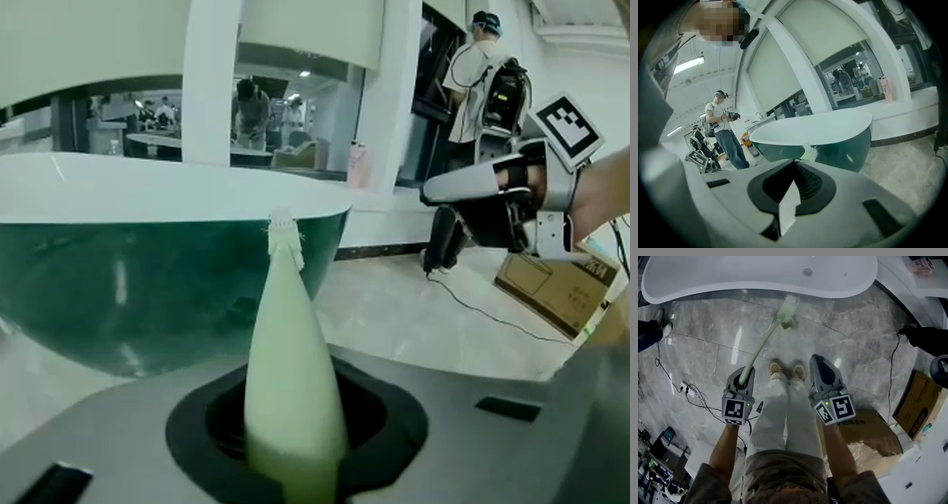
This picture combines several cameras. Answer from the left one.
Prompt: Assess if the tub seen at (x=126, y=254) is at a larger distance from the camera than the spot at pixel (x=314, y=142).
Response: no

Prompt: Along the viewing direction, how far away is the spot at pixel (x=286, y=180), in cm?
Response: 84.1 cm

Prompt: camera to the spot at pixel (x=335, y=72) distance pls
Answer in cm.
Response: 105.0 cm

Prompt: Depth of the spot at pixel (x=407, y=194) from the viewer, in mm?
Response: 1323 mm

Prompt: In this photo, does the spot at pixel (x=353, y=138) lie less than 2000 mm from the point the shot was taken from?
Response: yes

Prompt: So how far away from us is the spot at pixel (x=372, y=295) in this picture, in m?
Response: 1.040 m

